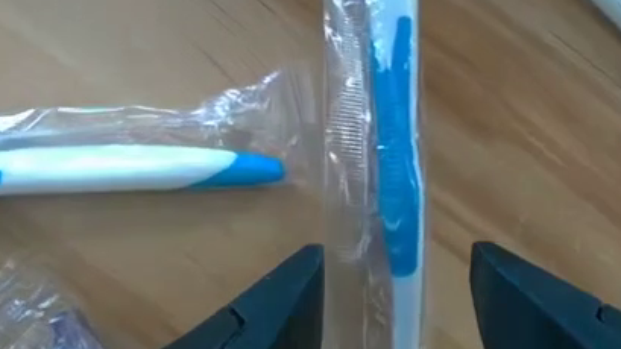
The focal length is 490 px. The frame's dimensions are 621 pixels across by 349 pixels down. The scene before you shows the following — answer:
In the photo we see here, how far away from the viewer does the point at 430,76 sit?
4.79 inches

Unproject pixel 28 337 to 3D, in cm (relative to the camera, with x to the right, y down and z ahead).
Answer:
(-6.4, 3.7, 11.9)

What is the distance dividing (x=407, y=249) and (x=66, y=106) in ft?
0.290

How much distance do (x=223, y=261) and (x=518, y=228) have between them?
0.072m

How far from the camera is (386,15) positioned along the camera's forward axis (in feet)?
0.372

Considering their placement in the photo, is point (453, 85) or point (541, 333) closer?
point (541, 333)

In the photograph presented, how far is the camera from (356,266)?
11.6 centimetres

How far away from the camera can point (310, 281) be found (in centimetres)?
8.5

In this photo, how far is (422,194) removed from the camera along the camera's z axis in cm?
11.6

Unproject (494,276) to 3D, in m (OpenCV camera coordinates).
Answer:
(0.034, 0.019, 0.088)

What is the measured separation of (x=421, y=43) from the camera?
4.83 inches

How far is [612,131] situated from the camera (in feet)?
0.387

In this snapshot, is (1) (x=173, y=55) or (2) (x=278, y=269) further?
(1) (x=173, y=55)

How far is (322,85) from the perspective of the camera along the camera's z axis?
12.2 centimetres

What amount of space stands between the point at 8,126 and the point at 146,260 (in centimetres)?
4.6

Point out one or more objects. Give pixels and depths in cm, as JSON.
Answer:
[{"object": "white brush", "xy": [91, 172], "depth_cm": 11.4}]
